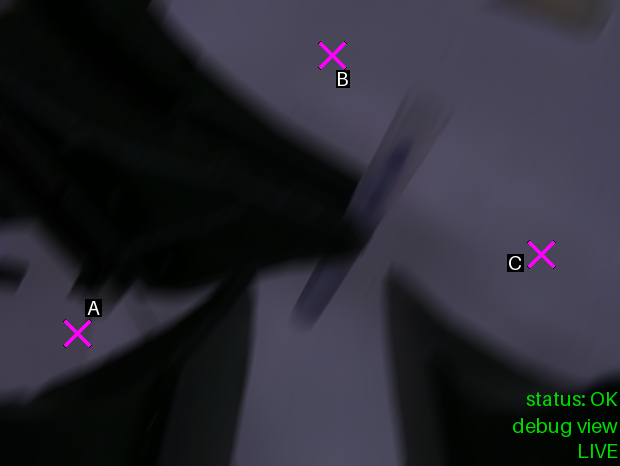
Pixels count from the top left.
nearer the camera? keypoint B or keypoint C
keypoint C
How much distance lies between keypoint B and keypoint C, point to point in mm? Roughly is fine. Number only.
210
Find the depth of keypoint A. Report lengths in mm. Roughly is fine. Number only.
780
